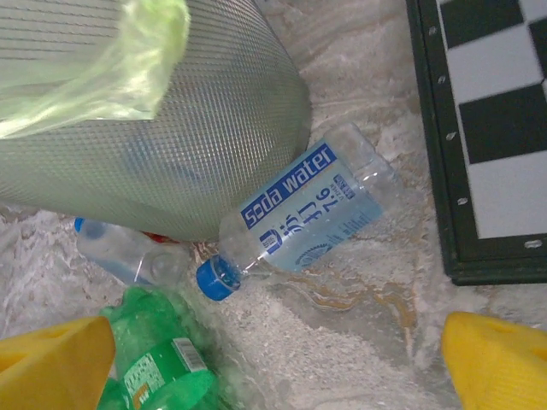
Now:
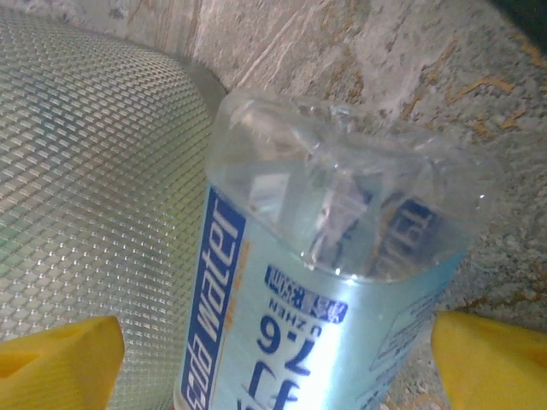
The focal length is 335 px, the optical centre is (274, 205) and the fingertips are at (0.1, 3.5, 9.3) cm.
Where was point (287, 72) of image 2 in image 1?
[348, 118]
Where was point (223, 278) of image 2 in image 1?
[312, 172]
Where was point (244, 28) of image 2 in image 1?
[339, 84]
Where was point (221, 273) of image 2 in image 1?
[312, 170]
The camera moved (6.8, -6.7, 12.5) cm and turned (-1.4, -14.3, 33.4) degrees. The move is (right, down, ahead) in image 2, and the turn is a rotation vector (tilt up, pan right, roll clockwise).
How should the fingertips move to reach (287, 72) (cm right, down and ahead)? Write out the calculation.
Same point in image 1: (348, 118)
Lens distortion: small
Without the rotation = (348, 118) rotated by (1.4, 14.3, -33.4) degrees = (368, 50)
Disparity in x = 368 - 287 = 81 px
Pixels from centre = 368 - 274 = 94 px
Depth = (focal length × move right - pixels from centre × move ahead) / disparity = (335 × 6.8 - 94 × 12.5) / 81 = (2278 - 1175) / 81 = 1103 / 81 = 13.6 cm
Right of the camera = (x - centre x) × depth / focal length = (287 - 274) × 13.6 / 335 = 0.5 cm
Down from the camera = (y - centre y) × depth / focal length = (72 - 205) × 13.6 / 335 = -5.4 cm
Offset = (right, down, depth) - fingertips = (0.5, -5.4, 13.6) - (0.1, 3.5, 9.3) = (0.4, -8.9, 4.3) cm
Between the fingers? no
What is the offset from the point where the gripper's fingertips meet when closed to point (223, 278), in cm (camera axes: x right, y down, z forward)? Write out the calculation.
Same point in image 1: (312, 172)
Lens distortion: small
Without the rotation = (312, 172) rotated by (1.4, 14.3, -33.4) degrees = (367, 121)
Disparity in y = 121 - 278 = -157 px
Pixels from centre = 121 - 205 = -84 px
Depth = (focal length × move down - pixels from centre × move ahead) / disparity = (335 × (-6.7) - (-84) × 12.5) / (-157) = (-2244.5 - (-1050)) / (-157) = -1194.5 / (-157) = 7.6 cm
Right of the camera = (x - centre x) × depth / focal length = (223 - 274) × 7.6 / 335 = -1.2 cm
Down from the camera = (y - centre y) × depth / focal length = (278 - 205) × 7.6 / 335 = 1.7 cm
Offset = (right, down, depth) - fingertips = (-1.2, 1.7, 7.6) - (0.1, 3.5, 9.3) = (-1.3, -1.8, -1.7) cm
Between the fingers? no
